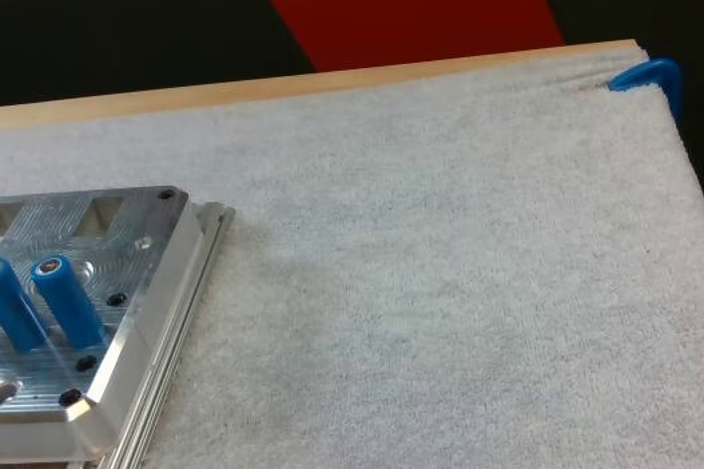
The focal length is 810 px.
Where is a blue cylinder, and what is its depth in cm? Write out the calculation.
Location: (55, 277)
Edges: (45, 260), (91, 345)
Apparent span = √((91 − 45)² + (345 − 260)²) = 97 px
True span ≈ 4.7 cm
Distance from the camera = focal length × true span / apparent span = 810 × 4.7 / 97 = 39.2 cm
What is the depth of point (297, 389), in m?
0.45
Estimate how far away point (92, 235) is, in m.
0.48
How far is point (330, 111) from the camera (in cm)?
66.4
